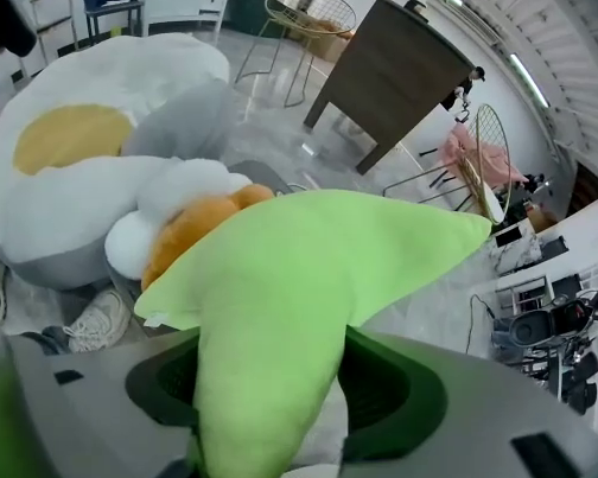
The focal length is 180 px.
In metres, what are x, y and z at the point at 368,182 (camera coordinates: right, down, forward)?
(0.400, -0.325, 0.982)

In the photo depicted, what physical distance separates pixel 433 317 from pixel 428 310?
0.063 metres

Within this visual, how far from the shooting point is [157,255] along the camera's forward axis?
0.667ft

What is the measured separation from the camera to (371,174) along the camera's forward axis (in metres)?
1.040

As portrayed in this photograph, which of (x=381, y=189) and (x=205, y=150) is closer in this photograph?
(x=205, y=150)

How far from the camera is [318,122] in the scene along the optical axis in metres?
1.032

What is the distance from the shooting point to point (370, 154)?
878 millimetres

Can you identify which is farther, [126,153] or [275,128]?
[275,128]

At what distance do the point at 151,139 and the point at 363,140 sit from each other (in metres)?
1.331

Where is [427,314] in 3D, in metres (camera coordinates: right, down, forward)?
(0.685, 0.393, 0.807)

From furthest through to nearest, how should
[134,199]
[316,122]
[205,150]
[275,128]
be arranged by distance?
1. [316,122]
2. [275,128]
3. [205,150]
4. [134,199]

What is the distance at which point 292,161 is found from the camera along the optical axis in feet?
2.531

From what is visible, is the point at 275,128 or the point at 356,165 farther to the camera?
the point at 356,165

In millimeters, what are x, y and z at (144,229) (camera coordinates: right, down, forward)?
(-220, -15, 203)

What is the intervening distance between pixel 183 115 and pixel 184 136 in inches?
2.37

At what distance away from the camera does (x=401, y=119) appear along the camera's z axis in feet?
2.214

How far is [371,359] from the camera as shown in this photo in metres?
0.060

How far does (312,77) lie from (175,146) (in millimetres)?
1893

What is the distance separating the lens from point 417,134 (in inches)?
71.23

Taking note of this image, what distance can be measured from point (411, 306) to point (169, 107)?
3.756 feet

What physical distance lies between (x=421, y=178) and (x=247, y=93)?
1.593 metres

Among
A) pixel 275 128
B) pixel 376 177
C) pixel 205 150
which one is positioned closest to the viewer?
pixel 205 150

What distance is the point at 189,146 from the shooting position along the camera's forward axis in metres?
0.290
